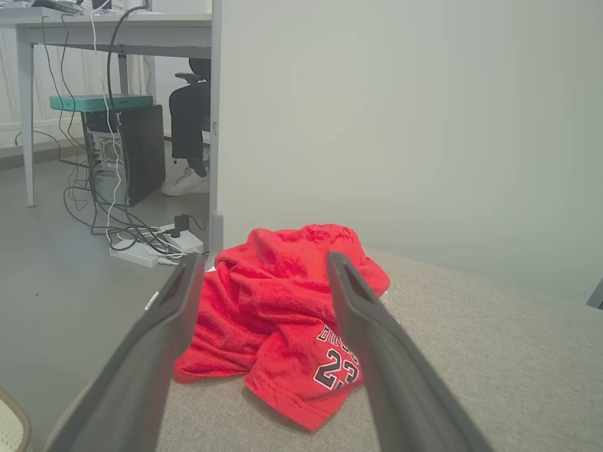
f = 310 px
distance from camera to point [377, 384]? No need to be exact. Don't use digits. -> seven centimetres
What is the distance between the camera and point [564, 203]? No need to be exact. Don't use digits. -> sixty-eight centimetres
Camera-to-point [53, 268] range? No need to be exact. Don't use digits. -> one hundred three centimetres
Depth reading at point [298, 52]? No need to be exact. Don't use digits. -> seventy-three centimetres
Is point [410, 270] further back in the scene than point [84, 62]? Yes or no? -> no
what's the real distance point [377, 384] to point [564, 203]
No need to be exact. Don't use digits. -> eighty-one centimetres
